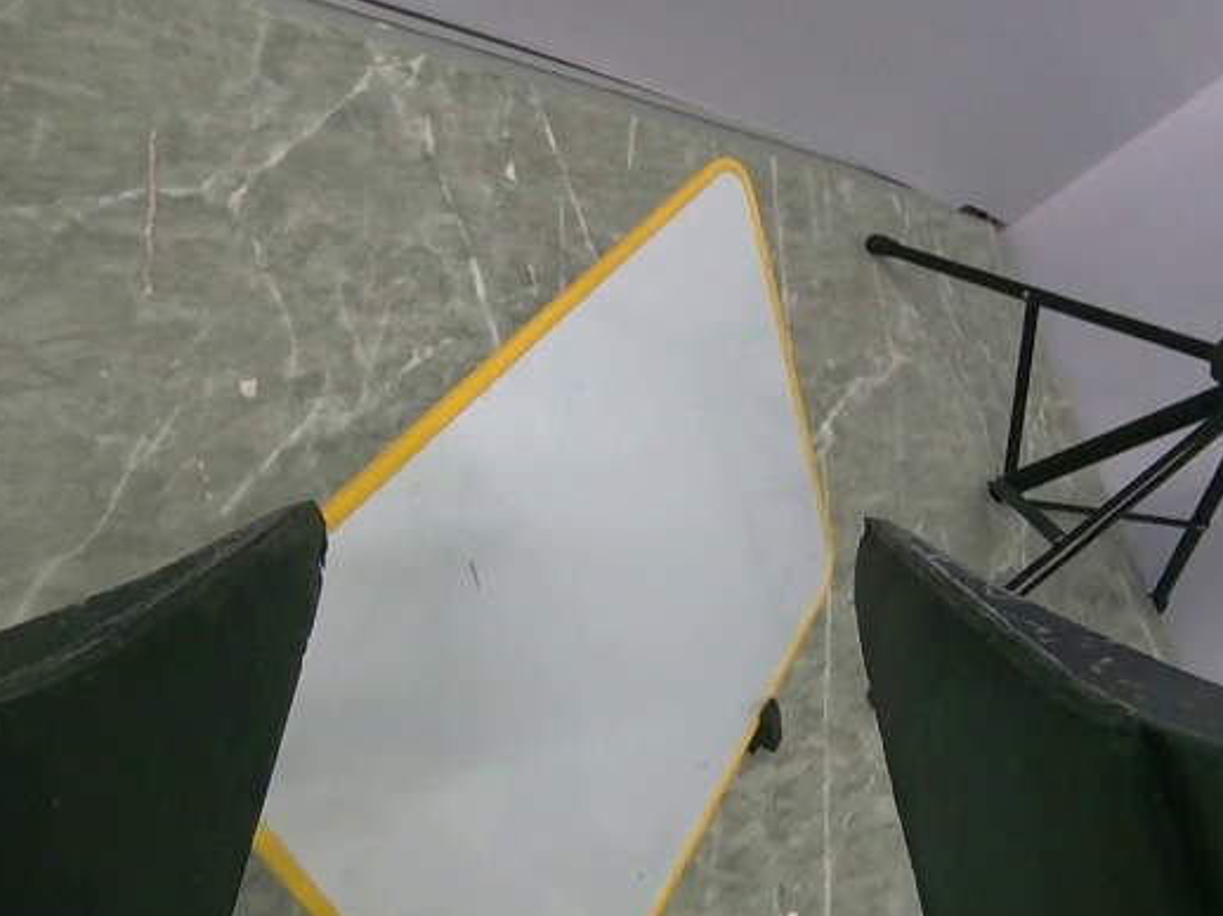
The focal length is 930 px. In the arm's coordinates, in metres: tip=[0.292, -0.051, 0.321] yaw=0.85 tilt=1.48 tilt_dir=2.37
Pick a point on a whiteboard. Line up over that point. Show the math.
Whiteboard: pixel (577, 570)
Going straight down, the gripper lands at: (315, 741)
Gap right in the image ≈ 0.092 m
Gap up in the image ≈ 0.083 m
Image right, in the arm's axes = (cos(yaw), sin(yaw)) = (cos(0.85), sin(0.85)) = (0.660, 0.751)
Image up, in the arm's axes = (-sin(yaw), cos(yaw)) = (-0.751, 0.660)
Move = gap right × image right + gap up × image up = 0.092 × (0.660, 0.751) + 0.083 × (-0.751, 0.660) = (-0.002, 0.124) m
Target = tip + move = (0.292, -0.051) + (-0.002, 0.124) = (0.290, 0.073) m
Distance to move = √((-0.002)² + 0.124²) = 0.124 m
Already lined up (within 0.02 m)? 0.124 ≥ 0.02, so no
